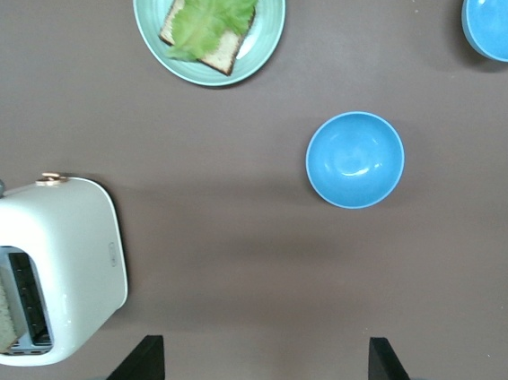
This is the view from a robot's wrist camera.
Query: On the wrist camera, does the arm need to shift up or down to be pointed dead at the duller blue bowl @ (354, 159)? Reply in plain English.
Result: Up, toward the duller blue bowl.
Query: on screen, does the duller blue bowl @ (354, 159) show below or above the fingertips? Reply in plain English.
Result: In the frame, the duller blue bowl @ (354, 159) is above the fingertips.
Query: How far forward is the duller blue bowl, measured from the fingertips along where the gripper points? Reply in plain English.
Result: Close to 36.2 centimetres.
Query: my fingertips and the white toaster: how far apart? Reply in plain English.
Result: 37.1 centimetres.
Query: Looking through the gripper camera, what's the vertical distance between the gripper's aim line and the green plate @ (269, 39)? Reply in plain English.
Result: About 27.2 centimetres up.
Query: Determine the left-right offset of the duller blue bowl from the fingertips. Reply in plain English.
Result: Approximately 10.6 centimetres to the right.
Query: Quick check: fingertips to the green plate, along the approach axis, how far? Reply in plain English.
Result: Something like 33.4 centimetres.
